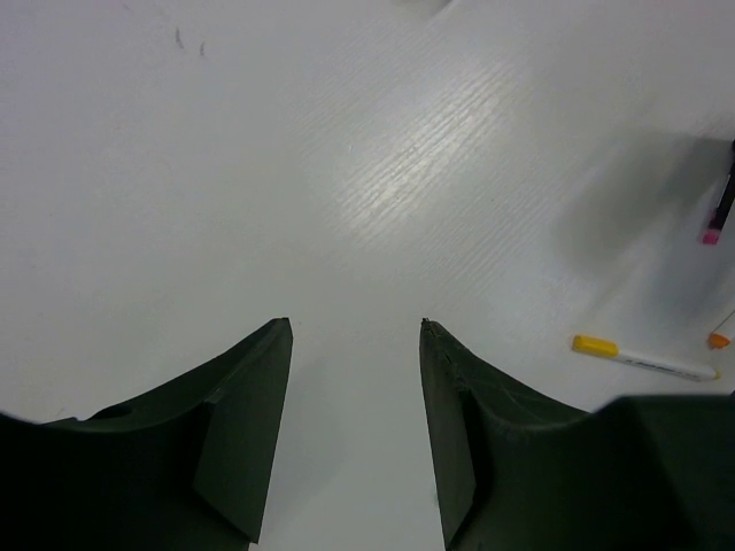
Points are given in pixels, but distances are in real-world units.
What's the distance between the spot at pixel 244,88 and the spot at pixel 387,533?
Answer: It's about 33.1 cm.
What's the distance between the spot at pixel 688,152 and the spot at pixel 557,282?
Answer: It's about 15.4 cm.
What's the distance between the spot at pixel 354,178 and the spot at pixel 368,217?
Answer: It's about 2.9 cm.
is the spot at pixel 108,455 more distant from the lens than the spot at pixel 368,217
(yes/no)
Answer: no
